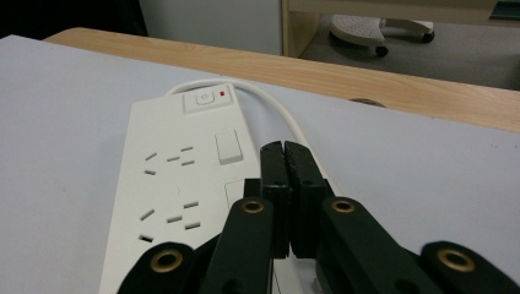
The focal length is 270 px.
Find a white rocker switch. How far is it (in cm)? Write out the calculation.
Pixel: (228, 146)
Opposite edges: (218, 149), (238, 145)
Apparent size = √((238 - 218)² + (149 - 145)²) = 20 px
True size ≈ 1.2 cm
Depth = focal length · true size / apparent size = 270 · 1.2 / 20 = 16.2 cm
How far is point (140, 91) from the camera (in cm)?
27.5
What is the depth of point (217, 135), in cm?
17.8
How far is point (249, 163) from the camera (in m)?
0.16
